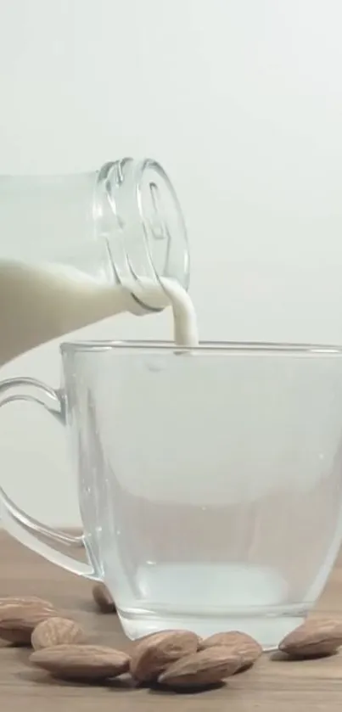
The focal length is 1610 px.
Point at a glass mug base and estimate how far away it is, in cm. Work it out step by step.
Pixel: (215, 625)
Opposite edges: (120, 619), (299, 625)
Size in pixels = √((299 − 120)² + (625 − 619)²) = 179 px
True size ≈ 4.4 cm
Depth = focal length × true size ÷ size in pixels = 1610 × 4.4 ÷ 179 = 39.6 cm
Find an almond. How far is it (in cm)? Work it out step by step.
Pixel: (81, 662)
Opposite edges: (30, 659), (129, 664)
Size in pixels = √((129 − 30)² + (664 − 659)²) = 99 px
True size ≈ 2.2 cm
Depth = focal length × true size ÷ size in pixels = 1610 × 2.2 ÷ 99 = 35.8 cm
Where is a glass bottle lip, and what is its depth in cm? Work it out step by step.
Pixel: (142, 224)
Opposite edges: (121, 159), (157, 309)
Size in pixels = √((157 − 121)² + (309 − 159)²) = 154 px
True size ≈ 4.6 cm
Depth = focal length × true size ÷ size in pixels = 1610 × 4.6 ÷ 154 = 48.1 cm
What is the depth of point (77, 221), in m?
0.477
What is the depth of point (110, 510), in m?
0.398
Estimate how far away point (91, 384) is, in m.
0.398
